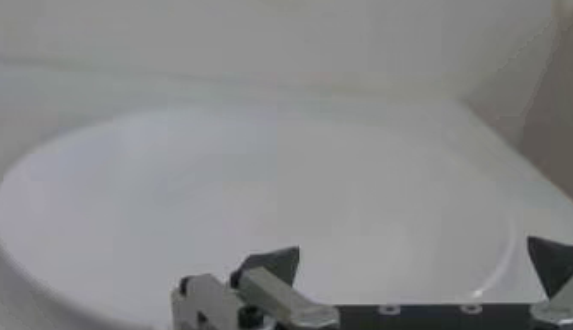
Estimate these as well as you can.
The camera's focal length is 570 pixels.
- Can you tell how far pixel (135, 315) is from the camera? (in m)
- ~0.254 m
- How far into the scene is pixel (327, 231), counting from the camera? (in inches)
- ~14.8 in
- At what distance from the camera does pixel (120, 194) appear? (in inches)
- ~15.6 in
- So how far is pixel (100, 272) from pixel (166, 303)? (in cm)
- ~4.4 cm
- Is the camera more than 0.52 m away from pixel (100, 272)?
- no
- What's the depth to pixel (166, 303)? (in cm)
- ~28.7 cm
